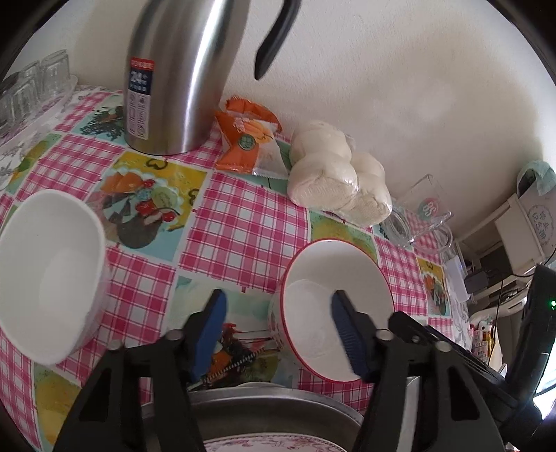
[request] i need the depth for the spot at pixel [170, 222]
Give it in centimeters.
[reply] approximately 18.3 centimeters
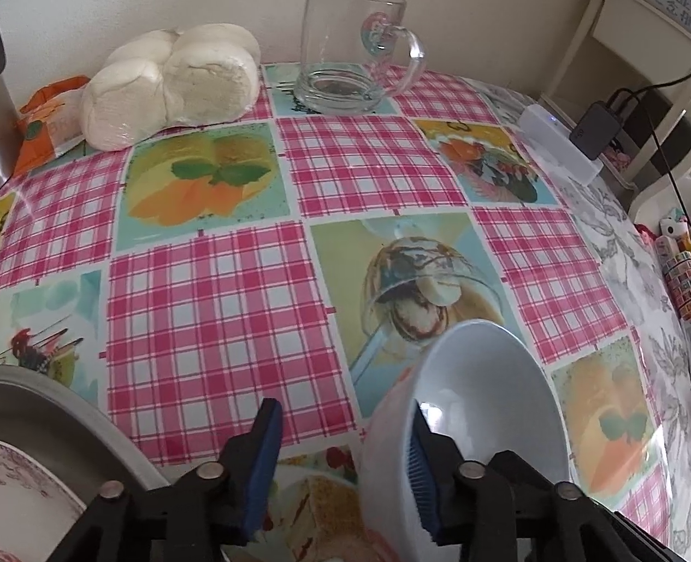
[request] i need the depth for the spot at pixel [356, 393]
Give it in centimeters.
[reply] approximately 15.5 centimeters
